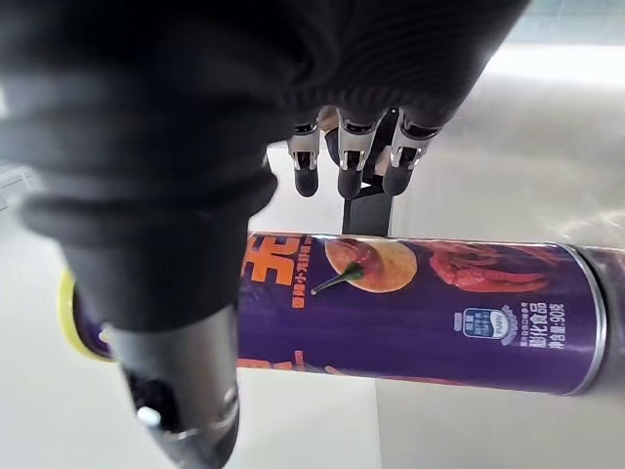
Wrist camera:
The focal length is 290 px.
**Question:** Okay, how far behind the spot at pixel (147, 417) does the spot at pixel (261, 345) sit, in cm? Just the number.
**Answer:** 5.8

**Question:** Okay, how far behind the spot at pixel (240, 226) does the spot at pixel (608, 346) sit, in cm? Just the number.
**Answer:** 5.5

**Question:** Depth to the spot at pixel (344, 368), please. (in cm) Just the number.
**Answer:** 12.8

